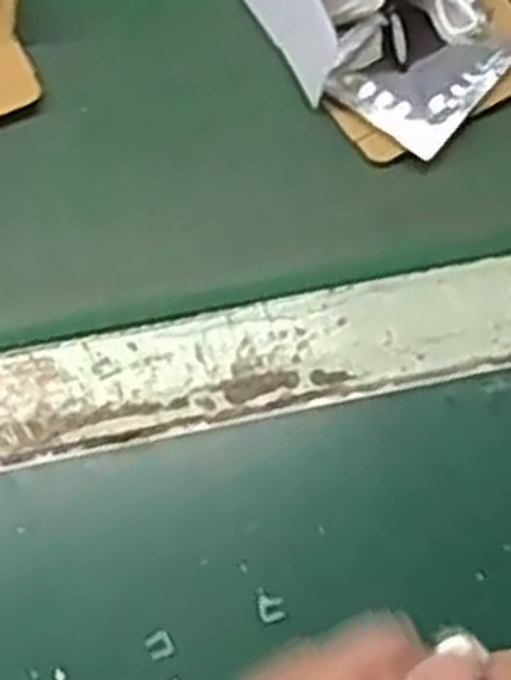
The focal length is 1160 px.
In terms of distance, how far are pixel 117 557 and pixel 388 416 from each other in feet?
0.35

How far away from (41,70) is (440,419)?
0.20 meters

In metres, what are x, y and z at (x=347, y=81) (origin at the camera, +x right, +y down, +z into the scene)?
(0.037, -0.104, 0.460)

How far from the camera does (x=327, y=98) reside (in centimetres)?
45.9

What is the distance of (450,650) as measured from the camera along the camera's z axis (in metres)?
0.33

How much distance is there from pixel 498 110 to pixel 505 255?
6.4 cm

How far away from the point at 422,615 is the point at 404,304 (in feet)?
0.36

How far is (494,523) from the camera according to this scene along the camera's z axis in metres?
0.40

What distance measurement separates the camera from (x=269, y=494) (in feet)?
1.27

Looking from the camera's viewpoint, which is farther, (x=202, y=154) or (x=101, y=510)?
(x=202, y=154)

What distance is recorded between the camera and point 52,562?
371 mm

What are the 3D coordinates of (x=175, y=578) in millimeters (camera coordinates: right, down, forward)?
(-26, 76, 375)

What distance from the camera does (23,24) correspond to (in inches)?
17.93

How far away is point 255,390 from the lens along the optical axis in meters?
0.41

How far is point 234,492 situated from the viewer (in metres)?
0.39

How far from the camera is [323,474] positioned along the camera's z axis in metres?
0.40

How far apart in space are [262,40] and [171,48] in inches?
1.47

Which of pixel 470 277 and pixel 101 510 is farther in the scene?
pixel 470 277

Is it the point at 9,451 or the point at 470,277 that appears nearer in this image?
the point at 9,451

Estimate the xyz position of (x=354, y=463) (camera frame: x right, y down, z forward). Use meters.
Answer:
(0.034, 0.042, 0.400)

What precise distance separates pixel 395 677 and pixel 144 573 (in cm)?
9.6
